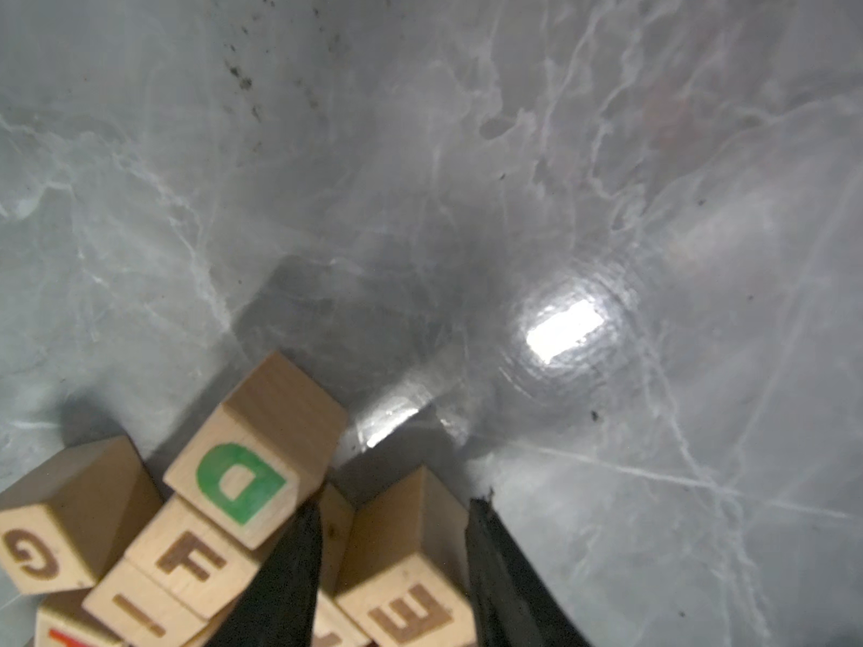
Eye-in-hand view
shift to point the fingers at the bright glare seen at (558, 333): right by 0.05 m, up by 0.04 m
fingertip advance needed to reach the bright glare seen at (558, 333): 0.02 m
